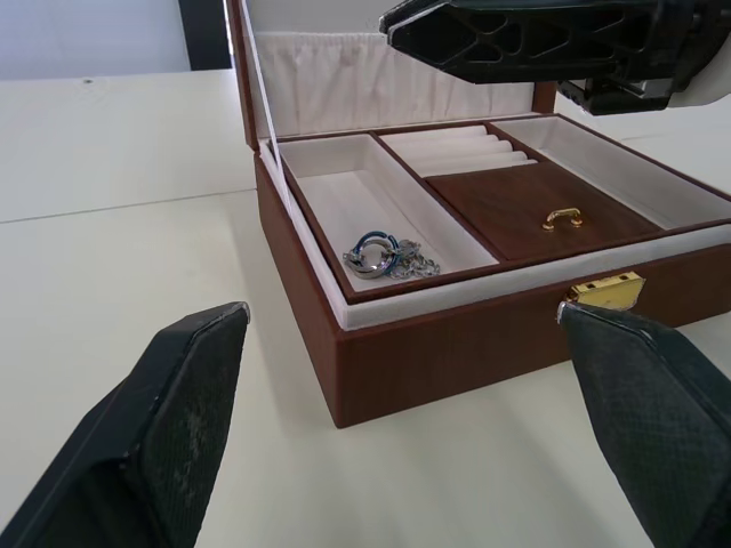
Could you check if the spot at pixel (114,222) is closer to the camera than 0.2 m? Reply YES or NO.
NO

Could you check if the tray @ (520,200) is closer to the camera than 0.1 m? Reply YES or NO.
NO

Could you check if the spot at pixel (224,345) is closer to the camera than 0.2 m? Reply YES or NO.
YES

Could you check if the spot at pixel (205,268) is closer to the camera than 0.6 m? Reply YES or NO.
YES

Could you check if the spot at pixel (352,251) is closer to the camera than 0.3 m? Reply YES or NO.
YES

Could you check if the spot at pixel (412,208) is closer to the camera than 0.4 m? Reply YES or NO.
YES

